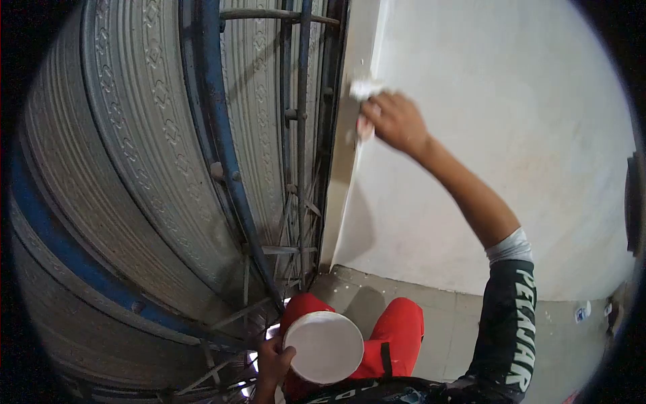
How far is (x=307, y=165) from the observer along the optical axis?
533 mm

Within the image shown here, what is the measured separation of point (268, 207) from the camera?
0.44 metres

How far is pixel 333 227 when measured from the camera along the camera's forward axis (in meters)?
0.72

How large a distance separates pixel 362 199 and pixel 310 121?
12.93 inches

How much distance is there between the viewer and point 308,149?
1.640 feet

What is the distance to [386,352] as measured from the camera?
19.48 inches

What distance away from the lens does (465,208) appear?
10.78 inches

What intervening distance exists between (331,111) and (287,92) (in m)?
0.16

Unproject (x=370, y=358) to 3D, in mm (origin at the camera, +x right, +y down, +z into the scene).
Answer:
(134, 470, 493)

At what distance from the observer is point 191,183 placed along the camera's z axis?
20.0cm

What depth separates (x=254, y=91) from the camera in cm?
25.5

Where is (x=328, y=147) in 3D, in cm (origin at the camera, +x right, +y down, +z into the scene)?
(0.4, -13.8, 48.8)

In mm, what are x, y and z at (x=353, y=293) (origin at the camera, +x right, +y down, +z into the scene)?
(131, 435, 939)

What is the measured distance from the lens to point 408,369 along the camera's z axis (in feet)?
1.45
